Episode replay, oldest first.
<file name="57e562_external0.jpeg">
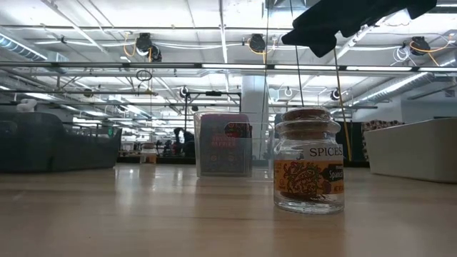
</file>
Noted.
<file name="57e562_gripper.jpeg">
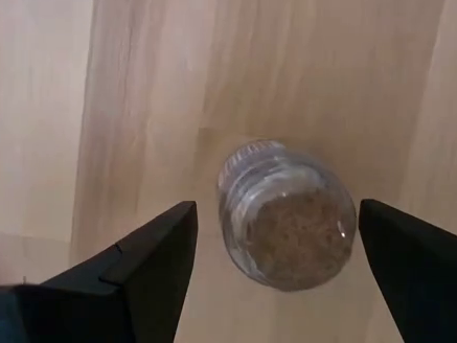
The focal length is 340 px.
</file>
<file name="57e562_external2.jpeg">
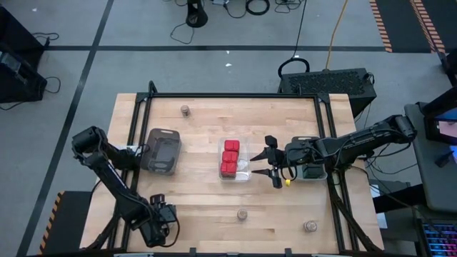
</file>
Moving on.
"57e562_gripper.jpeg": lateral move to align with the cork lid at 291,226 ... 0.3 cm to the right
